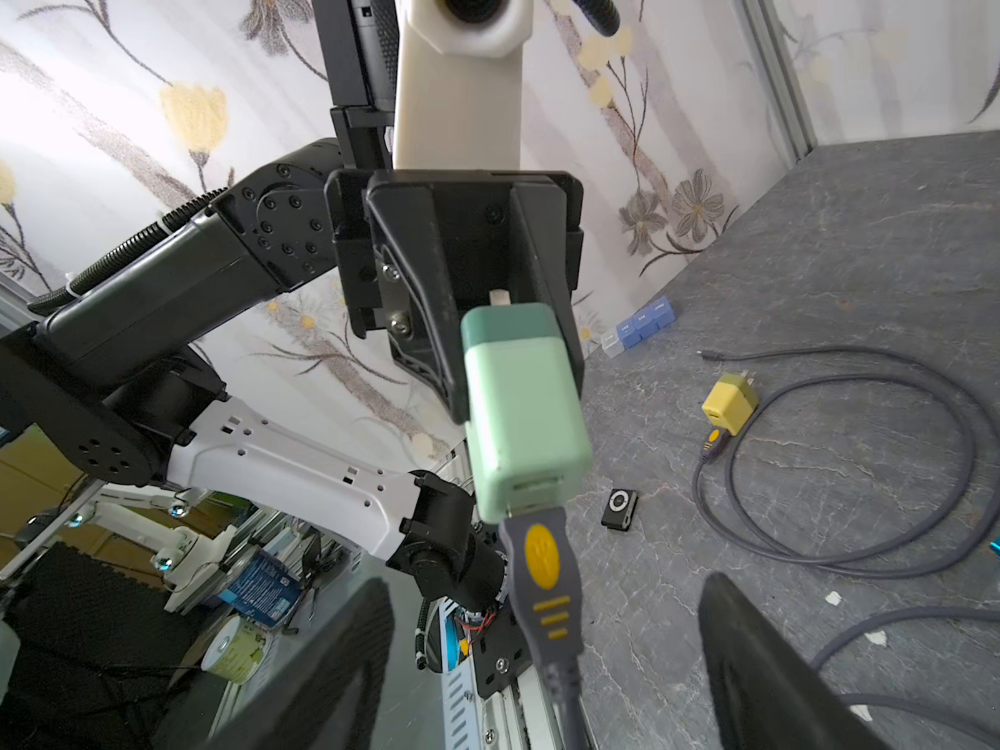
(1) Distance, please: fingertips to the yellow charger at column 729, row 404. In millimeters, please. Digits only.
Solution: 369
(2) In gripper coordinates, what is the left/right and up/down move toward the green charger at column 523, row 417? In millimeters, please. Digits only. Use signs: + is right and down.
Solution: -4, -32
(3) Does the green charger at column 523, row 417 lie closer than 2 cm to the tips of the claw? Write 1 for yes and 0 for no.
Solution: 0
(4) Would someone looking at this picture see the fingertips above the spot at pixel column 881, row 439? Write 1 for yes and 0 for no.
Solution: 0
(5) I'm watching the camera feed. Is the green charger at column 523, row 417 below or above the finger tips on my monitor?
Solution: above
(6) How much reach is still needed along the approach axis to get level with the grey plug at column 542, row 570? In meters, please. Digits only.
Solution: 0.009
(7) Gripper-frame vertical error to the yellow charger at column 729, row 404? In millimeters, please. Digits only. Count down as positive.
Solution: 129
